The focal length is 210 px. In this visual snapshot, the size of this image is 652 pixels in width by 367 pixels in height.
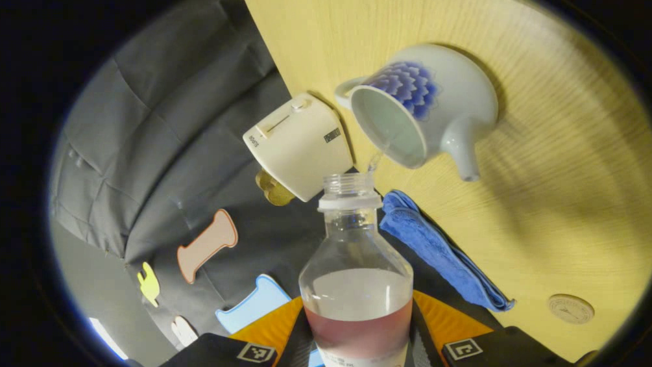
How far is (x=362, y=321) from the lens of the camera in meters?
0.081

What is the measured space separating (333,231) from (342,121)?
0.359 metres

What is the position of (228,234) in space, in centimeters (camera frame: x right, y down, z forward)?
(-32.1, 17.6, 59.6)

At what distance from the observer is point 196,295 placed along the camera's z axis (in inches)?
21.09

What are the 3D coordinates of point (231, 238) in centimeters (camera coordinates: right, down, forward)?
(-30.4, 18.5, 58.9)

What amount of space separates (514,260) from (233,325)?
75.8cm

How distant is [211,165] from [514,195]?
844mm

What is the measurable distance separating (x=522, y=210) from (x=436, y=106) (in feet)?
0.578

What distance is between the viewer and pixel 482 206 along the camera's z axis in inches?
8.65

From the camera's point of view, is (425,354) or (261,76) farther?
(261,76)

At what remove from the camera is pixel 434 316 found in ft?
0.280

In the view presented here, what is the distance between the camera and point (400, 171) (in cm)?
38.1

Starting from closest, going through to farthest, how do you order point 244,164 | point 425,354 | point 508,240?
point 425,354 → point 508,240 → point 244,164

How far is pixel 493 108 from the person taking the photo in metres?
0.097

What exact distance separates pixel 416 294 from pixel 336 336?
6.9 centimetres

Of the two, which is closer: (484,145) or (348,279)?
(348,279)

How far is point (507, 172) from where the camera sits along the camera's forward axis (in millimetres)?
145

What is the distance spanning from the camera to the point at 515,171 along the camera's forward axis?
13.3 cm

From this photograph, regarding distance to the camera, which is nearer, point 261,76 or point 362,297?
point 362,297

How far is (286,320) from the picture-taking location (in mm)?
98

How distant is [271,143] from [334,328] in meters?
0.334

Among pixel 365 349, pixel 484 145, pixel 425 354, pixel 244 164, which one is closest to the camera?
pixel 425 354

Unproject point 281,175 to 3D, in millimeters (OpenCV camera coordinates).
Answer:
(-84, -19, 380)
